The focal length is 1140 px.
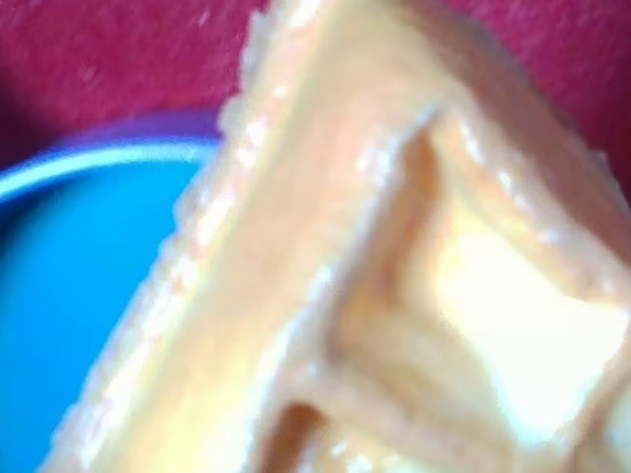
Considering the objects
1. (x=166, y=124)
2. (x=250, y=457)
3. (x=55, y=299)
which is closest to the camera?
(x=250, y=457)

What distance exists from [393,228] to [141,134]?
12.5 cm

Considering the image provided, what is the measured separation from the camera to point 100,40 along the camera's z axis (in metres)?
0.22

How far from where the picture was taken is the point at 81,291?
0.785 ft

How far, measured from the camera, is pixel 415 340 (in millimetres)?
84

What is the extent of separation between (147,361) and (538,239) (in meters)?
0.03

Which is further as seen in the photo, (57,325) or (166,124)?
(57,325)

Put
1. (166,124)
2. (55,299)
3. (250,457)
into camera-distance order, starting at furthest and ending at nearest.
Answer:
(55,299) > (166,124) > (250,457)

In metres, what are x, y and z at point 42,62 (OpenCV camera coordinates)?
(-0.053, -0.034, 0.225)

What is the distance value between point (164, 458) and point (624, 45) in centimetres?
16.0

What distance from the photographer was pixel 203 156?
190mm

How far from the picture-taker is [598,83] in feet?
0.72

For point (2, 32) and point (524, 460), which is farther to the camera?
point (2, 32)

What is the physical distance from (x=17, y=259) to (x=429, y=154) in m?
0.17

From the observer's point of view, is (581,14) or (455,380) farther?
(581,14)

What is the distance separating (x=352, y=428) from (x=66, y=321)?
16.9 cm

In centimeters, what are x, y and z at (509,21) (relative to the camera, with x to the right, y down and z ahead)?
(3.7, -4.0, 21.7)

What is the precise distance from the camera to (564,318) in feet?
0.27

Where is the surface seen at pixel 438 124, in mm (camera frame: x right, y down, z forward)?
(9, -8, 82)

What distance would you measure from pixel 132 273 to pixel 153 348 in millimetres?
151

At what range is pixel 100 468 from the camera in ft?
0.28

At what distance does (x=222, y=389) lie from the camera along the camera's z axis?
82mm

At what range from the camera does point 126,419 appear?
0.09 meters
